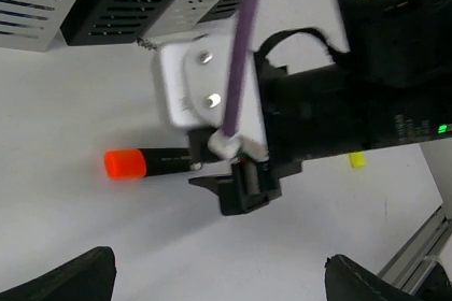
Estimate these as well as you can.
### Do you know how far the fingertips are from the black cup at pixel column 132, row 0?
300 mm

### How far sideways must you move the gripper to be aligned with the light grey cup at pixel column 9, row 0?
157 mm left

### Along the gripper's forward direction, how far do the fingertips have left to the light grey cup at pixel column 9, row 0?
224 mm

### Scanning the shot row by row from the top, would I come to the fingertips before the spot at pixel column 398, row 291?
yes

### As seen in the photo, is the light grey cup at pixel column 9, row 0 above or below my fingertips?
above

